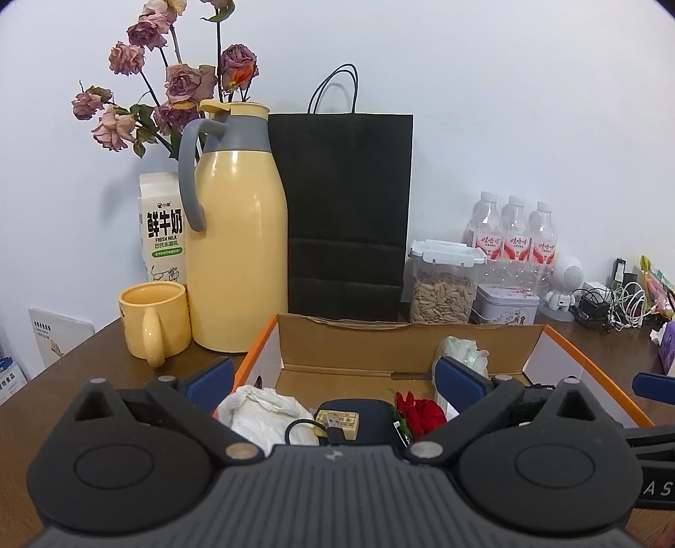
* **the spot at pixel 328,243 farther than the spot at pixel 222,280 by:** 5.1 in
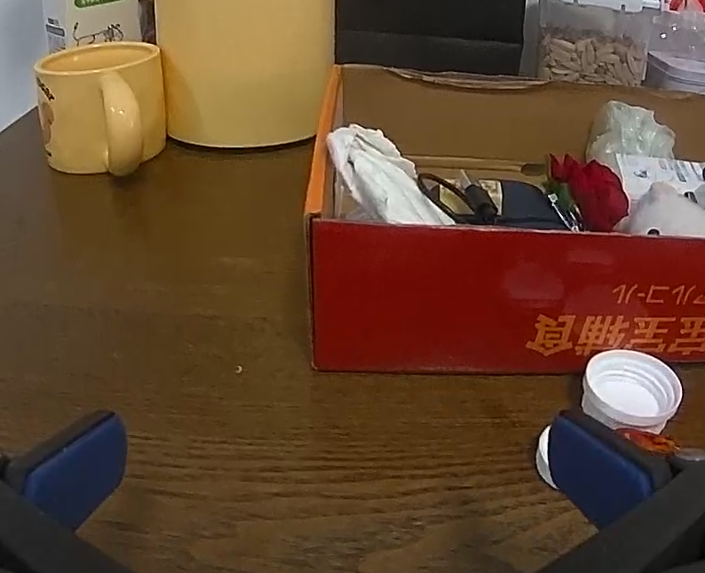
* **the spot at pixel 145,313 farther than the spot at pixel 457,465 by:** 2.9 in
